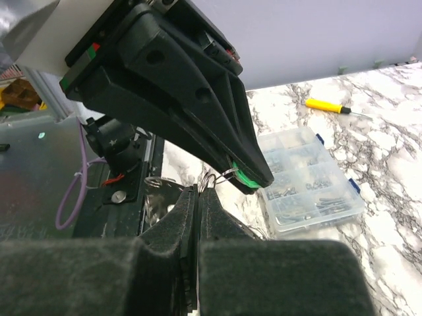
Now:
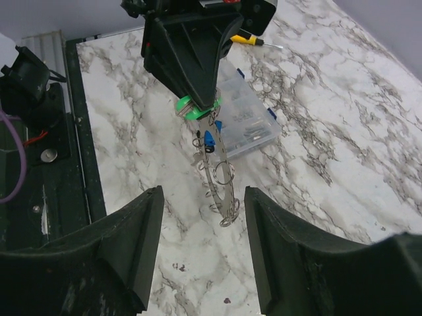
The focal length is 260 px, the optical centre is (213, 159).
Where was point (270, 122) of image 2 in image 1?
[352, 195]
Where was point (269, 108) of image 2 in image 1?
[351, 180]
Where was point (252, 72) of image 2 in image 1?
[334, 140]
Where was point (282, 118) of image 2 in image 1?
[369, 193]
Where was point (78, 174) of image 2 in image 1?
[138, 219]
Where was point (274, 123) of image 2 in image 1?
[357, 197]
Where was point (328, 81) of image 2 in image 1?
out of view
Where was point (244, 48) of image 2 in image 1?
[327, 115]
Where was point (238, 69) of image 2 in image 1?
[317, 135]
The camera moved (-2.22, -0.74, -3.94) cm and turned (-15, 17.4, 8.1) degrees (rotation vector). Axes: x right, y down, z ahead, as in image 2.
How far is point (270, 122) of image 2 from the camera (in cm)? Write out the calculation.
Same point in image 1: (352, 195)
Lens distortion: small
Without the rotation = (352, 195) rotated by (15, -17.4, -8.1) degrees = (261, 113)
Parallax in x = 261 - 270 = -9 px, too small to triangulate
Depth by eye ≈ 47.1 cm
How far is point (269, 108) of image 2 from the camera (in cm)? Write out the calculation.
Same point in image 1: (351, 180)
Lens distortion: small
Without the rotation = (351, 180) rotated by (15, -17.4, -8.1) degrees = (260, 100)
Parallax in x = 260 - 269 = -9 px, too small to triangulate
Depth by eye ≈ 47.8 cm
